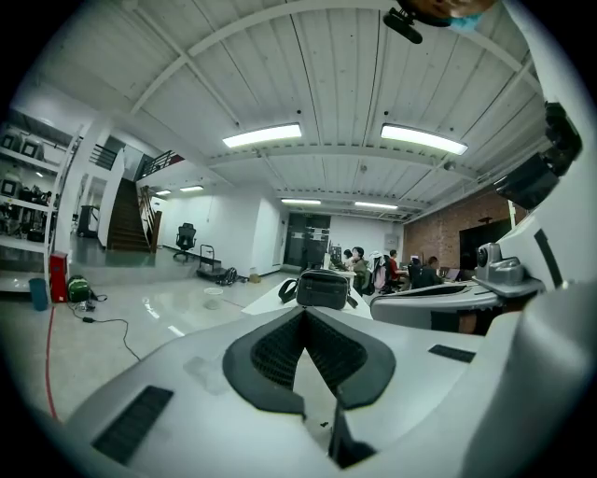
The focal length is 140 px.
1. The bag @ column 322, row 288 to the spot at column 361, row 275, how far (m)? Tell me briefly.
Around 2.01 meters, point to point.
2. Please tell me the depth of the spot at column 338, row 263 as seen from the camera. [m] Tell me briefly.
2.24 meters or so.
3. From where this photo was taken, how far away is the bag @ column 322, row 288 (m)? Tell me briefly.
Roughly 0.64 meters.
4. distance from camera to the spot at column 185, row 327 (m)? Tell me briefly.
Its depth is about 1.15 meters.
